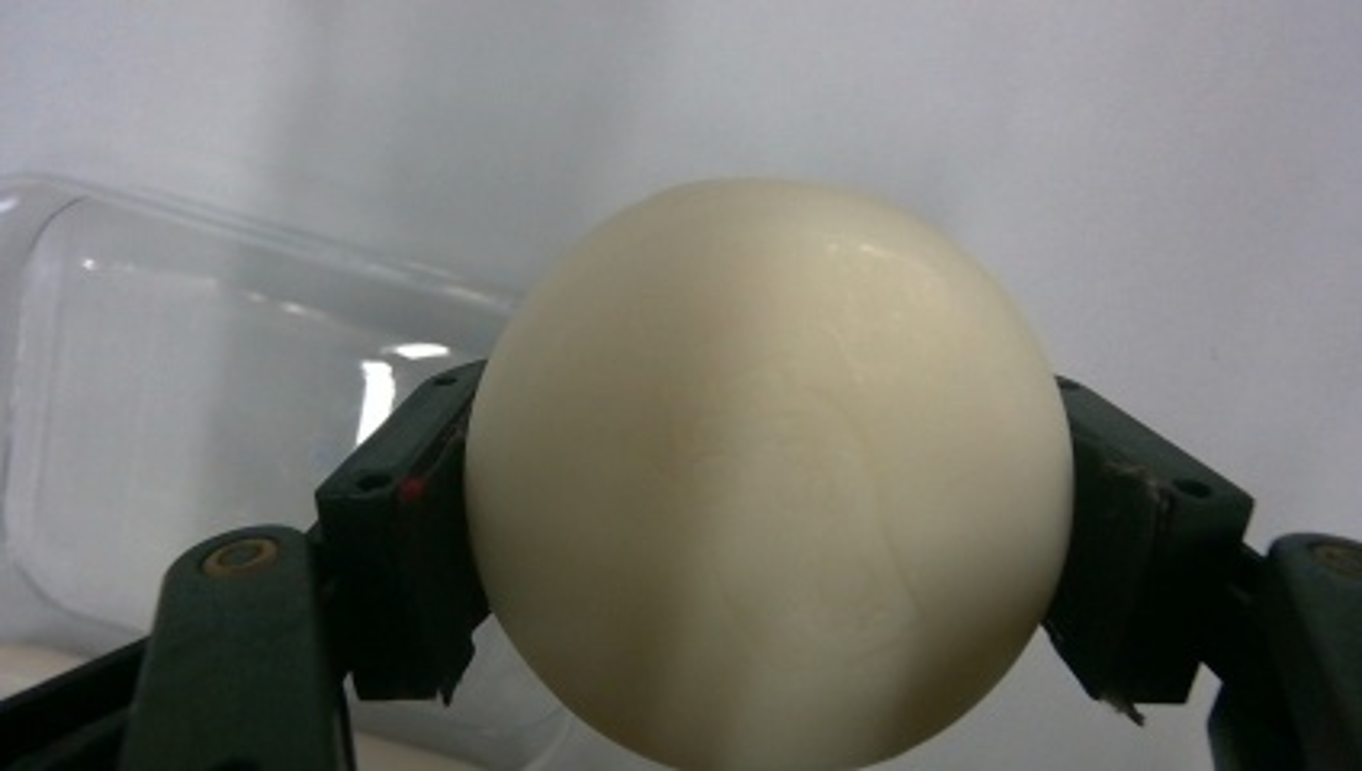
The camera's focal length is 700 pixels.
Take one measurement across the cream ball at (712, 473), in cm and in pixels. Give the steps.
Actual span ≈ 6.6 cm
Edges: (467, 473), (1071, 473)
Span in pixels = 1071 - 467 = 604 px
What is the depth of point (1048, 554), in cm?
7.4
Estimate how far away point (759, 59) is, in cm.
13.0
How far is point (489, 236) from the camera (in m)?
0.138
